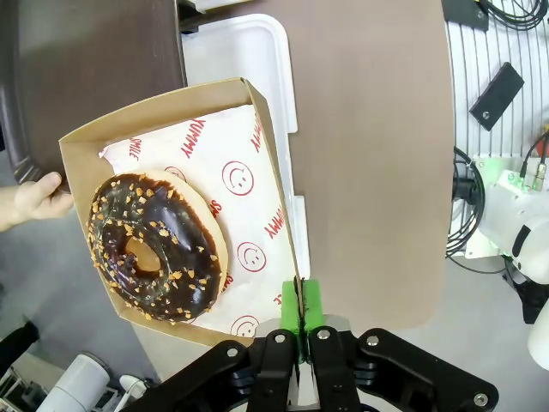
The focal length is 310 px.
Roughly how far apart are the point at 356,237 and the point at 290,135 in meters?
0.201

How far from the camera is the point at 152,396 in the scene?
77 mm

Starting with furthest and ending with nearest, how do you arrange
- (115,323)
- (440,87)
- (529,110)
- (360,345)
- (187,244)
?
(115,323) → (529,110) → (440,87) → (187,244) → (360,345)

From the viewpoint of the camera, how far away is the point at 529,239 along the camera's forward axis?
15.30 inches

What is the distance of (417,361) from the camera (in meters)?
0.085

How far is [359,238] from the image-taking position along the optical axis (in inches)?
20.00

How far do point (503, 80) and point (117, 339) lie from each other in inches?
109.44

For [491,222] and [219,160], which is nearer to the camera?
[219,160]

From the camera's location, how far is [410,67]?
394 millimetres

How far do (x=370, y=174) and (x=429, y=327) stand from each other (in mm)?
1458

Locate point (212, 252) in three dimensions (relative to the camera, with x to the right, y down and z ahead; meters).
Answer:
(-0.030, 0.021, 0.152)

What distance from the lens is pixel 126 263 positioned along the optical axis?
0.161 meters

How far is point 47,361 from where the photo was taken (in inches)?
108.61

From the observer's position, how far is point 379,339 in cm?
9.8

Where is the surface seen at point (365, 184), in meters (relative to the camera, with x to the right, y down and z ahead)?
(0.145, -0.041, 0.473)

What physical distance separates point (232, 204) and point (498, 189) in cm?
60.5

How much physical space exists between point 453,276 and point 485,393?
159.5 centimetres

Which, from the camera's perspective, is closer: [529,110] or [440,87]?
[440,87]

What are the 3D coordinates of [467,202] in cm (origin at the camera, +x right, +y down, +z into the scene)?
(40.2, -1.7, 55.7)

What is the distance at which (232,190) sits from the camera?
0.532 ft

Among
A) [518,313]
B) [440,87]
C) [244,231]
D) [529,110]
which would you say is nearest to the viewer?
[244,231]

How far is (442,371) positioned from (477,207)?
0.609 meters

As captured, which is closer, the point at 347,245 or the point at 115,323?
the point at 347,245
